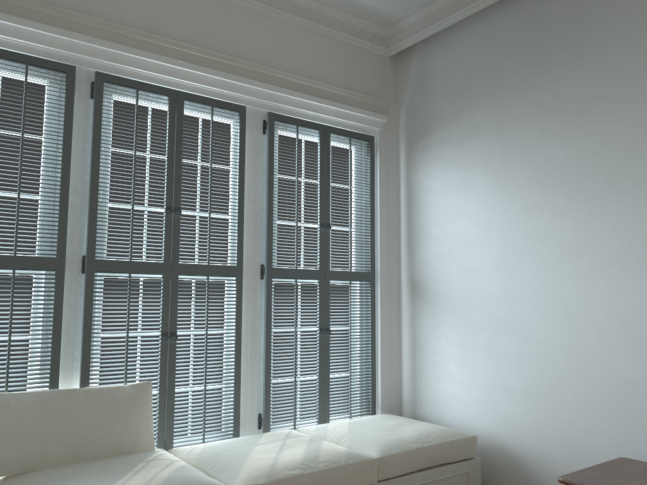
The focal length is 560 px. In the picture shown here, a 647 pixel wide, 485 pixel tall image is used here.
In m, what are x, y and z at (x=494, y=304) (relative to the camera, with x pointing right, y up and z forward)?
(1.02, -0.37, 3.33)

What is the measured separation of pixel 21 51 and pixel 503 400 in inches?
124

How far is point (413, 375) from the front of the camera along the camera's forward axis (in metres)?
3.83

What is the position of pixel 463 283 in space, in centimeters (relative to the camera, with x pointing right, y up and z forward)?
(88, -26, 353)

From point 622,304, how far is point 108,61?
9.40ft

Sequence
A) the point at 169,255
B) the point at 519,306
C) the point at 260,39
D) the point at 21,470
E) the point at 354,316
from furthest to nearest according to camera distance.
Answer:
the point at 354,316 → the point at 260,39 → the point at 519,306 → the point at 169,255 → the point at 21,470

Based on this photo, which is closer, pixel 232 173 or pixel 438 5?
pixel 232 173

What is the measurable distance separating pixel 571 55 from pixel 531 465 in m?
2.24

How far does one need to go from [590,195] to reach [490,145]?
731 millimetres

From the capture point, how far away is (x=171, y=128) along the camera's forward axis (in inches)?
121

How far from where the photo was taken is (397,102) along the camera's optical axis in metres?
4.14

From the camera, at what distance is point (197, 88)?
10.6 feet

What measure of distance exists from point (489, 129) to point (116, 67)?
7.16ft

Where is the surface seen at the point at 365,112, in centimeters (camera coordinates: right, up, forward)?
(29, 91, 391)

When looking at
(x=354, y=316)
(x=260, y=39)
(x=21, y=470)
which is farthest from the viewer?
(x=354, y=316)

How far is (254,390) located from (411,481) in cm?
101

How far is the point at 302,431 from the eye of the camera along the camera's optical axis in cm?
331

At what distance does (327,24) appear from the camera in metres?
3.78

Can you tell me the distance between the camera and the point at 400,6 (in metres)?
3.75

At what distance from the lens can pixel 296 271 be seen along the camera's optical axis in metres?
3.47

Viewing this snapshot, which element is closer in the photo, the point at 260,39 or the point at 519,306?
the point at 519,306

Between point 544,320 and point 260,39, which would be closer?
point 544,320

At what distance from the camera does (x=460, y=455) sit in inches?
123
